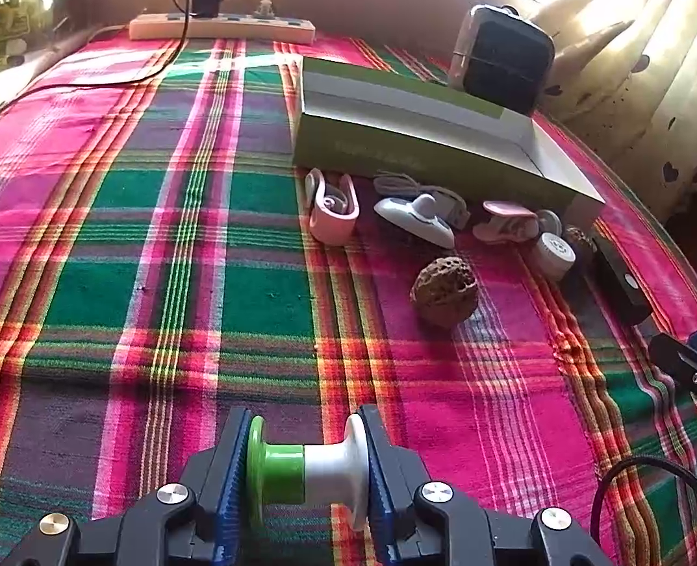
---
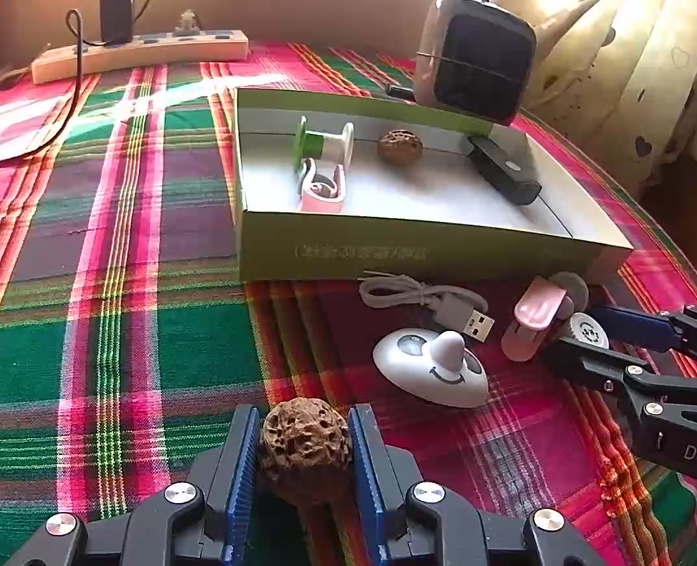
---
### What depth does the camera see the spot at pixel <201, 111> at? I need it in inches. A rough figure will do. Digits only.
11

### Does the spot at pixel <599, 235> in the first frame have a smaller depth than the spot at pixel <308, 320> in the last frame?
No

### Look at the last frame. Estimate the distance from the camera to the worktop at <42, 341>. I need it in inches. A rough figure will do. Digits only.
5

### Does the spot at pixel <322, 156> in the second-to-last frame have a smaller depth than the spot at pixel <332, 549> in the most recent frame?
No

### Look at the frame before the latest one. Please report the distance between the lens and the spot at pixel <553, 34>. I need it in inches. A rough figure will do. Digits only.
23

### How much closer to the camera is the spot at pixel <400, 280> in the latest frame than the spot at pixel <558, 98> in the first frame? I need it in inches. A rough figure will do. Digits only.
20

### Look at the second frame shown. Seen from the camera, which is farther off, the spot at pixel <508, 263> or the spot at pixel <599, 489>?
spot at pixel <508, 263>

